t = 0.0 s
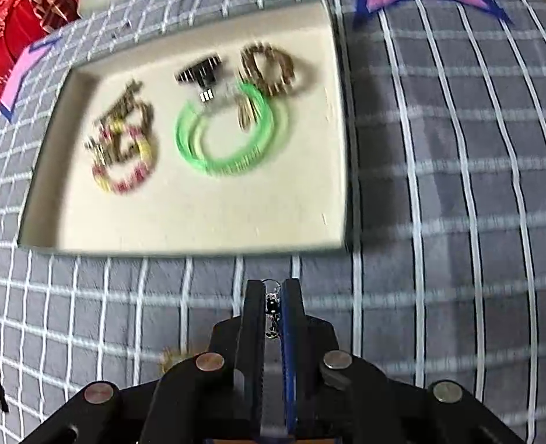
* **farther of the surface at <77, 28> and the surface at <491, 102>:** surface at <77, 28>
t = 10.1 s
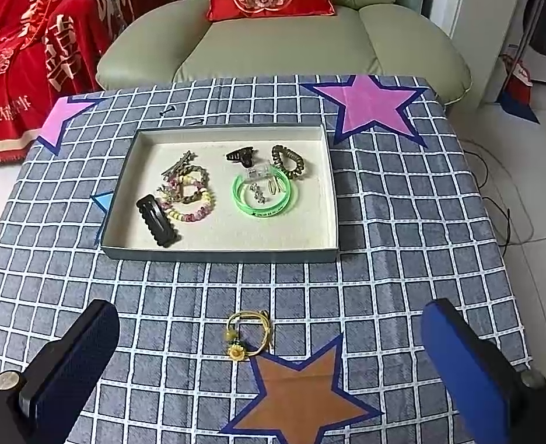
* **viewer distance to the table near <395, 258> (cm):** 42.5
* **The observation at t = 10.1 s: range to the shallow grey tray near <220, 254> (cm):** 40.6
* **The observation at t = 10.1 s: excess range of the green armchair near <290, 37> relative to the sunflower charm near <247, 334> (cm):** 51.1
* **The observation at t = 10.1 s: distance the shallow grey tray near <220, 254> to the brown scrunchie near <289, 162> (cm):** 18.1
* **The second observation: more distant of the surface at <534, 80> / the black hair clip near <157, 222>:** surface at <534, 80>
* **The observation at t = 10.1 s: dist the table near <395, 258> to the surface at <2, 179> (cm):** 157.7
